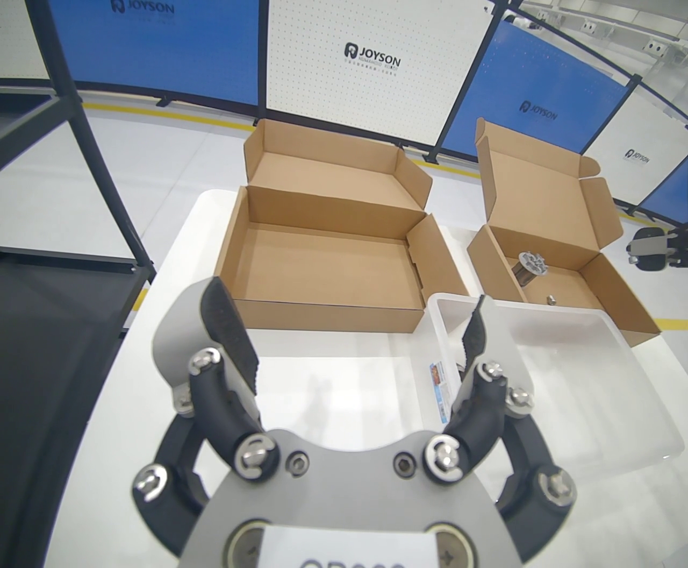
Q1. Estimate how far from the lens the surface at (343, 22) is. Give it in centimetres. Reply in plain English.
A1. The distance from the camera to the surface at (343, 22) is 142.5 centimetres.

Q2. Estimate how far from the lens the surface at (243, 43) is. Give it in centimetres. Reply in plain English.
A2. The distance from the camera to the surface at (243, 43) is 145.2 centimetres.

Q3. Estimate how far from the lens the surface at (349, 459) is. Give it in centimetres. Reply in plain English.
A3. The distance from the camera to the surface at (349, 459) is 6.0 centimetres.

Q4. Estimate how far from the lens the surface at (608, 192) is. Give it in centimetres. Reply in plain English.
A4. The distance from the camera to the surface at (608, 192) is 54.4 centimetres.

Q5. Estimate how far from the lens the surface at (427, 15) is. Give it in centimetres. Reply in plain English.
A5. The distance from the camera to the surface at (427, 15) is 143.6 centimetres.

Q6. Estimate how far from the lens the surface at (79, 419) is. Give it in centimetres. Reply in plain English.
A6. The distance from the camera to the surface at (79, 419) is 35.6 centimetres.

